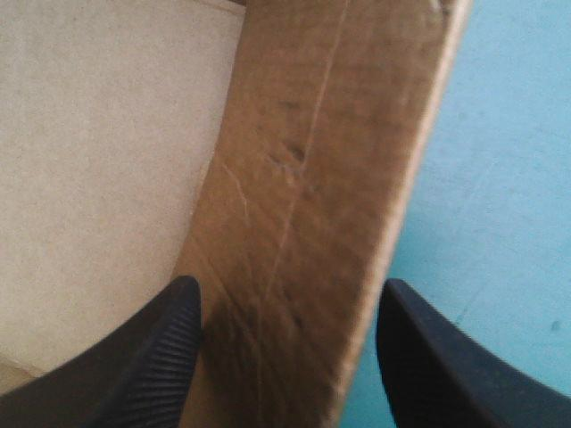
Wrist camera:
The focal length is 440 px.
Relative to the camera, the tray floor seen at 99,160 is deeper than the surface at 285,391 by 4 inches.
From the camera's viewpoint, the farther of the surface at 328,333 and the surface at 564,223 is the surface at 564,223.
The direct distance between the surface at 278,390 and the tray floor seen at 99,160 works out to 5 inches.
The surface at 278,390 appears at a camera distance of 4 inches.
